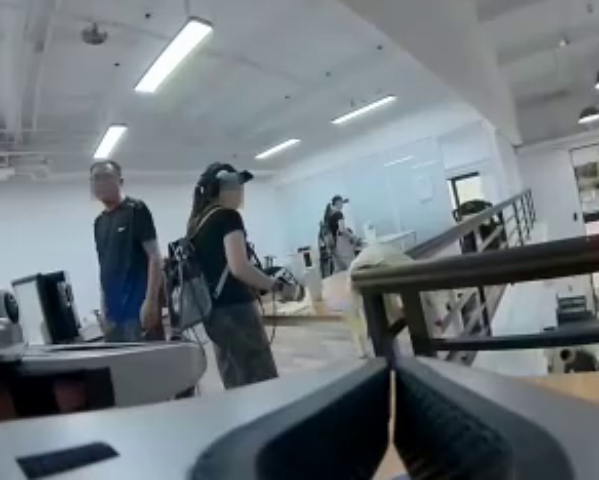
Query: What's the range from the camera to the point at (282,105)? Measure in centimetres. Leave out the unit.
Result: 500.4
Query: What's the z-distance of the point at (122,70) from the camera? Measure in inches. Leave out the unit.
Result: 131.8
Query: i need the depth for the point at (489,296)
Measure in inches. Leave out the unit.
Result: 73.0
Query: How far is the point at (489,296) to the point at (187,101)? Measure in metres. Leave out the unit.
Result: 4.639
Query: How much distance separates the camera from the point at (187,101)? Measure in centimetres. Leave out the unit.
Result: 440.9
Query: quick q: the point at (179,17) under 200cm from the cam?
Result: no
